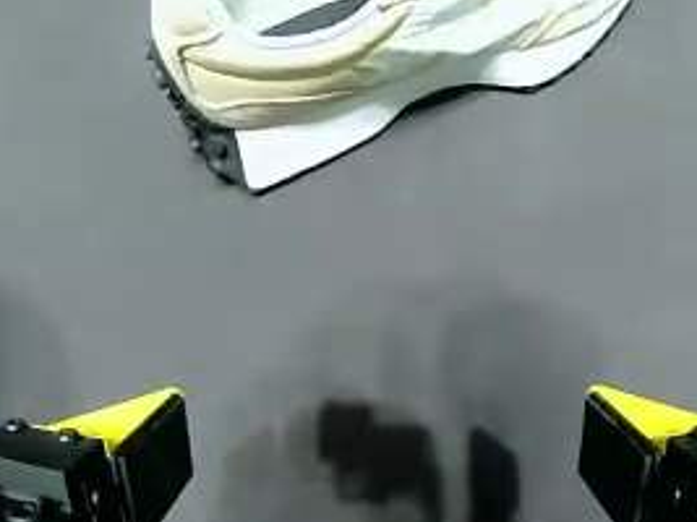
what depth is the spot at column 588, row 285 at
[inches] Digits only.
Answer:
9.5
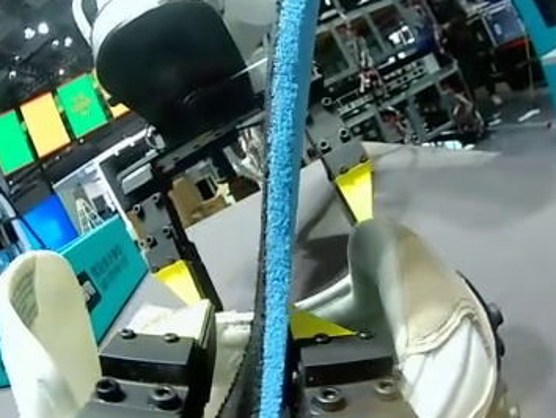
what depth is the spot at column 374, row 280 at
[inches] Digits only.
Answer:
4.1
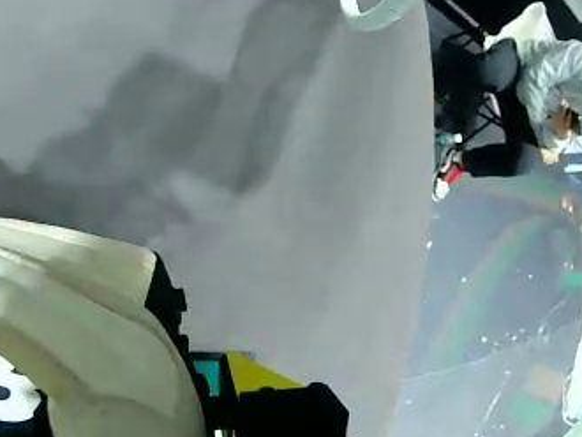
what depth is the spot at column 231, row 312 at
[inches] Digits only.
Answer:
16.5
